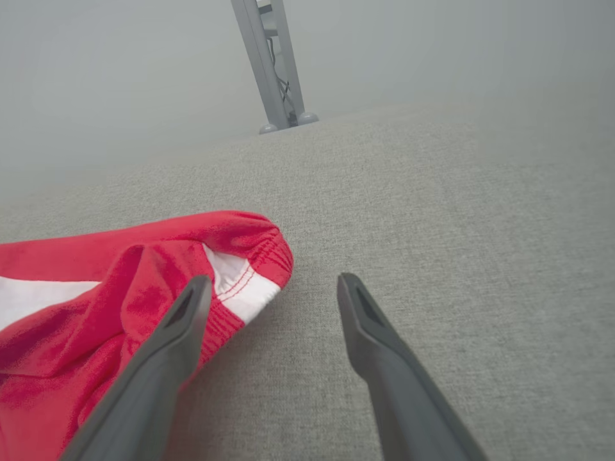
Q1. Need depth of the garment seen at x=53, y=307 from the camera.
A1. ~10.9 centimetres.

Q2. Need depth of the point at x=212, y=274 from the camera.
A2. ~12.2 centimetres.

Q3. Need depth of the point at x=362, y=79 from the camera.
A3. ~58.6 centimetres.

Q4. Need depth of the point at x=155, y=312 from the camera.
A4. ~10.0 centimetres.

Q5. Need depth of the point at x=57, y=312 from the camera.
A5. ~10.8 centimetres.

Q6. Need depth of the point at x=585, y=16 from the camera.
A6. ~52.4 centimetres.

